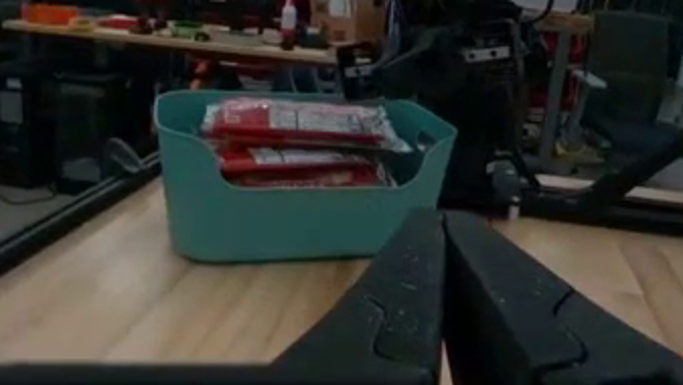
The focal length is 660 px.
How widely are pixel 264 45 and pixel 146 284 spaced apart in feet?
7.806

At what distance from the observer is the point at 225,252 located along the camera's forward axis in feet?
1.859

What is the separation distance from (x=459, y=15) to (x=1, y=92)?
9.144ft

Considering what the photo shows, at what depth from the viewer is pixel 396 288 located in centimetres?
7.6

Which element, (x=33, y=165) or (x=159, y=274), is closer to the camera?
(x=159, y=274)

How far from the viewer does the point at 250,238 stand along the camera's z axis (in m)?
0.563

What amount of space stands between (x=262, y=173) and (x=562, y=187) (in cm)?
39.0

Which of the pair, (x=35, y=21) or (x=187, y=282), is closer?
(x=187, y=282)

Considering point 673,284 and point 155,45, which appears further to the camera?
point 155,45

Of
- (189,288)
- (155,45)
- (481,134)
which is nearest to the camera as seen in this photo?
(189,288)

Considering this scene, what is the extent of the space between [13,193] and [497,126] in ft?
8.850

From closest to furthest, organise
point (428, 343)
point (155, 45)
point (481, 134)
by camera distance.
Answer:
point (428, 343), point (481, 134), point (155, 45)

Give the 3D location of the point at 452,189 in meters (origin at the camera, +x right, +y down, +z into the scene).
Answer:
(0.128, -0.004, 0.745)

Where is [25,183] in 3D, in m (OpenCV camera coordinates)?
(-1.366, -0.047, 2.957)

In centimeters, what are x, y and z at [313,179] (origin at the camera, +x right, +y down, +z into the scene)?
(-2.4, -1.3, 60.5)

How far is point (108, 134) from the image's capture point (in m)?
2.869

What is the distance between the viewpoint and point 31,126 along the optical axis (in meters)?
2.889

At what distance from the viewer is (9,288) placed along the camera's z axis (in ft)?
1.700

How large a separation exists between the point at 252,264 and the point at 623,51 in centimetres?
294.7

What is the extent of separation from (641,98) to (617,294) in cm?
284.9

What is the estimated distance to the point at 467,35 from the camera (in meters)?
0.576

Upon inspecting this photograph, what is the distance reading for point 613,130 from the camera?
3.056 metres

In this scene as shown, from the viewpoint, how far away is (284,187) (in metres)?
0.551
